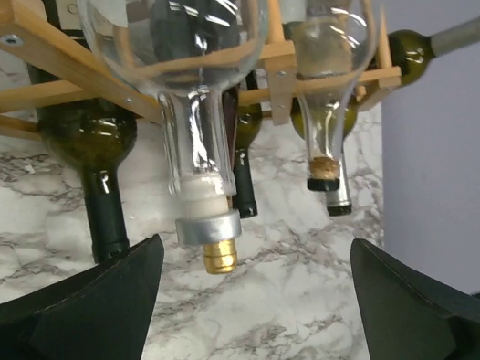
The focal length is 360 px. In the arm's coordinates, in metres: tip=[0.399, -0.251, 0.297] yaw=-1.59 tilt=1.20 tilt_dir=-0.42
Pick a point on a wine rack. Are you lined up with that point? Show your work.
Wine rack: at (12, 23)
Spot straight below the gripper: (208, 248)
Error right in the picture ≈ -0.086 m
Error up in the picture ≈ 0.077 m
Picture right, in the arm's axes = (cos(yaw), sin(yaw)) = (cos(-1.59), sin(-1.59)) = (-0.019, -1.000)
Picture up, in the arm's axes = (-sin(yaw), cos(yaw)) = (1.000, -0.019)
Move = error right × picture right + error up × picture up = -0.086 × (-0.019, -1.000) + 0.077 × (1.000, -0.019) = (0.079, 0.085) m
Target = tip + move = (0.399, -0.251) + (0.079, 0.085) = (0.478, -0.166) m
Distance to move = √(0.079² + 0.085²) = 0.116 m
Lined up (within 0.02 m)? 0.116 ≥ 0.02, so no
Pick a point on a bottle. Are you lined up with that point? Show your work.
Bottle: at (91, 134)
Spot straight below the gripper: (208, 248)
Error right in the picture ≈ -0.014 m
Error up in the picture ≈ 0.089 m
Picture right, in the arm's axes = (cos(yaw), sin(yaw)) = (cos(-1.59), sin(-1.59)) = (-0.019, -1.000)
Picture up, in the arm's axes = (-sin(yaw), cos(yaw)) = (1.000, -0.019)
Move = error right × picture right + error up × picture up = -0.014 × (-0.019, -1.000) + 0.089 × (1.000, -0.019) = (0.089, 0.012) m
Target = tip + move = (0.399, -0.251) + (0.089, 0.012) = (0.488, -0.239) m
Distance to move = √(0.089² + 0.012²) = 0.090 m
Lined up (within 0.02 m)? 0.090 ≥ 0.02, so no
